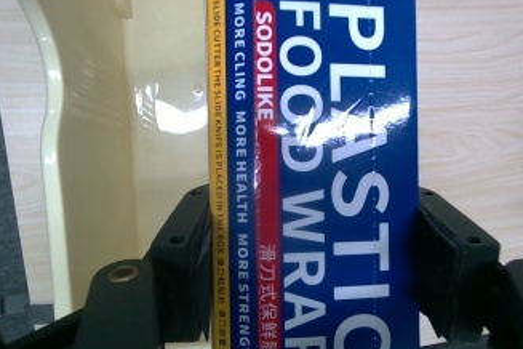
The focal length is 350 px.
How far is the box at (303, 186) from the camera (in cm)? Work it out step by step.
Actual span ≈ 5.1 cm
Opposite edges: (212, 188), (417, 184)
Span in the image = √((417 - 212)² + (188 - 184)²) = 205 px
Depth = focal length × actual span / span in the image = 350 × 5.1 / 205 = 8.7 cm
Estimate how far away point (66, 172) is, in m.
0.212
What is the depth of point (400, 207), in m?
0.087
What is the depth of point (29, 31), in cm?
33.2
